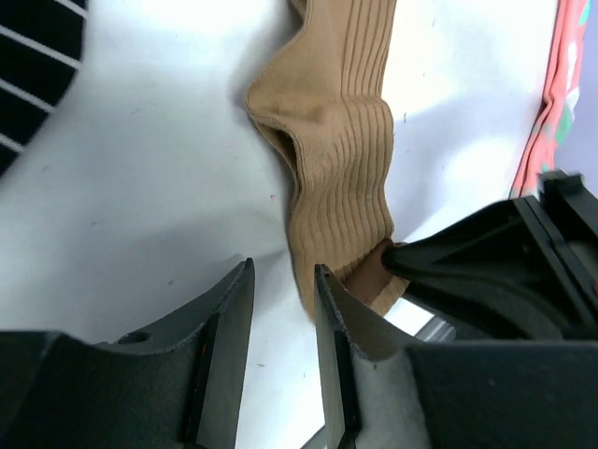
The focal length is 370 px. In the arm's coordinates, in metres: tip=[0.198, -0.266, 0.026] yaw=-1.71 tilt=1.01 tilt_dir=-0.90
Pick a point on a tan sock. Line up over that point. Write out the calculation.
Tan sock: pixel (314, 102)
Spot straight below the gripper: (255, 261)
Gap right in the picture: about 0.027 m
Gap up in the picture: about 0.068 m
Picture right, in the arm's axes = (cos(yaw), sin(yaw)) = (cos(-1.71), sin(-1.71)) = (-0.139, -0.990)
Picture up, in the arm's axes = (-sin(yaw), cos(yaw)) = (0.990, -0.139)
Move = gap right * picture right + gap up * picture up = 0.027 * (-0.139, -0.990) + 0.068 * (0.990, -0.139) = (0.064, -0.036) m
Goal = tip + move = (0.198, -0.266) + (0.064, -0.036) = (0.262, -0.302) m
Distance to move = sqrt(0.064^2 + (-0.036)^2) = 0.073 m
Lined up to begin with (within 0.02 m)? 0.073 >= 0.02, so no
